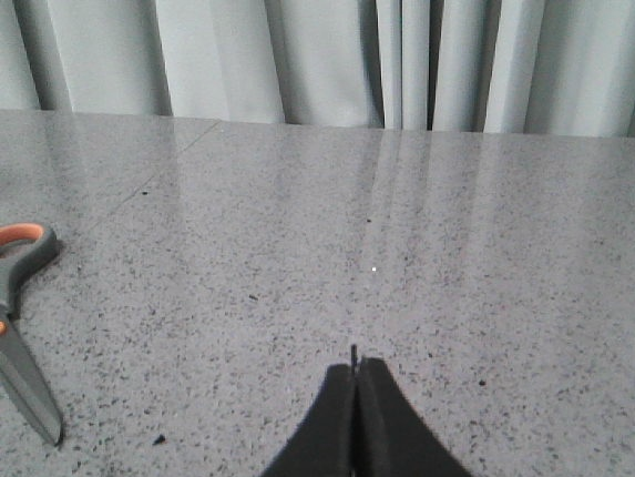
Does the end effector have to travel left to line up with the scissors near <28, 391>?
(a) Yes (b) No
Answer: a
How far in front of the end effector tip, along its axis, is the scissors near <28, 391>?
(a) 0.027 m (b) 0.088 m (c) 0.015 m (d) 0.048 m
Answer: b
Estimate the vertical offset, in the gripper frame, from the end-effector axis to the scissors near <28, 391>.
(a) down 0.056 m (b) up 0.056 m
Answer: a
